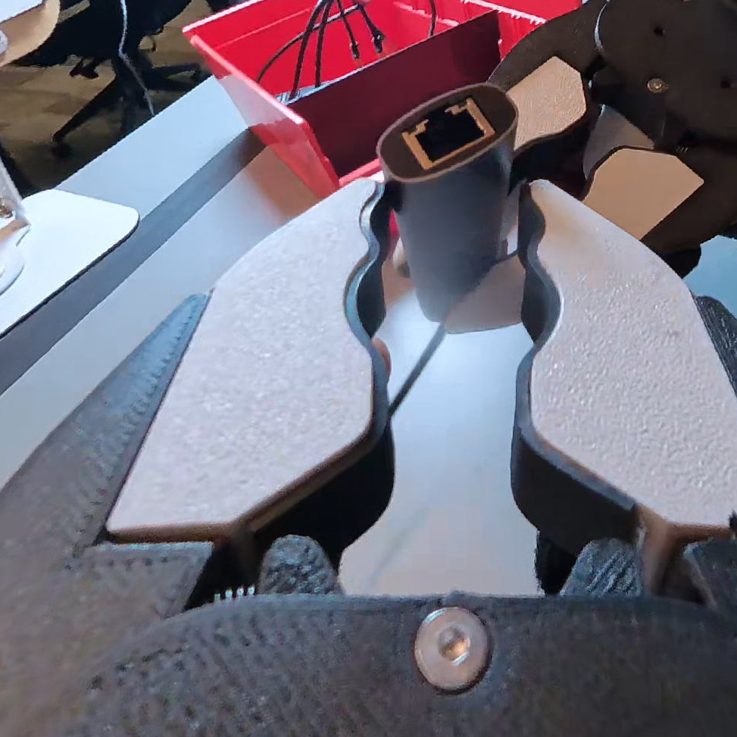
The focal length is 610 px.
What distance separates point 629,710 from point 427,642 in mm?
16

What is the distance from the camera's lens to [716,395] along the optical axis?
75mm

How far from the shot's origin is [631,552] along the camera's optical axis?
63 millimetres

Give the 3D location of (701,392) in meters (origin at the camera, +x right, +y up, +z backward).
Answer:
(0.043, -0.003, -0.075)

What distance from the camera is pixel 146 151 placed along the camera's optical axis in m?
0.61

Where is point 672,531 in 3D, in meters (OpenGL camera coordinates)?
(0.032, -0.016, -0.064)

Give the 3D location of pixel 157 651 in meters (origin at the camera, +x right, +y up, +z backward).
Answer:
(-0.016, -0.021, -0.059)

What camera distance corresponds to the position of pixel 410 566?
274 millimetres

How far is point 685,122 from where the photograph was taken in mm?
171

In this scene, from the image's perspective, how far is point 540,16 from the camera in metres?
0.39

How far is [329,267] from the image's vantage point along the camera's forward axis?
9.9cm

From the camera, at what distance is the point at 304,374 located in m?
0.08

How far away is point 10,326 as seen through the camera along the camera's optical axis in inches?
18.34
